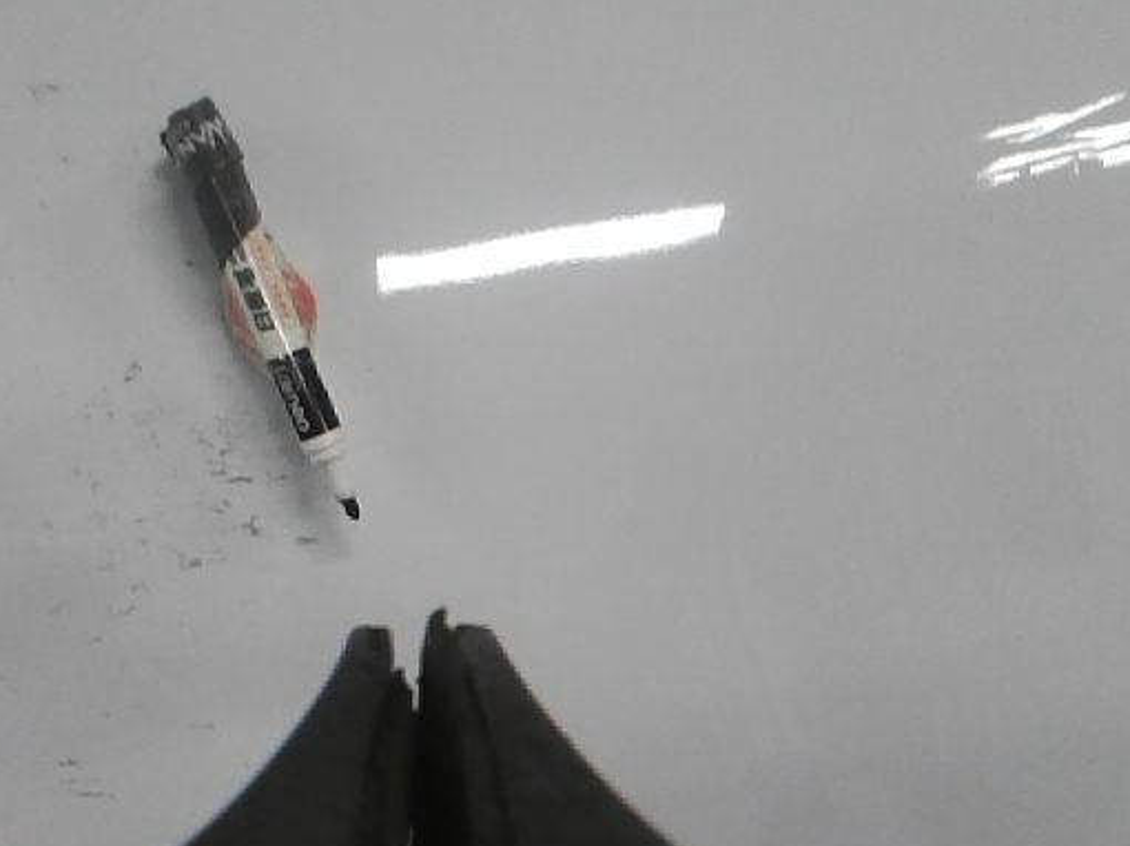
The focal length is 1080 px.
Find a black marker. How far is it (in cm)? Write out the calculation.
Position in the image: (271, 302)
Edges: (195, 103), (346, 513)
Size in the image = √((346 − 195)² + (513 − 103)²) = 437 px
True size ≈ 13.6 cm
Distance from the camera = focal length × true size ÷ size in the image = 1080 × 13.6 ÷ 437 = 33.6 cm
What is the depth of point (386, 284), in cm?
37.2
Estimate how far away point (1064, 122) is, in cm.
38.8
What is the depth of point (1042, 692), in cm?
41.0
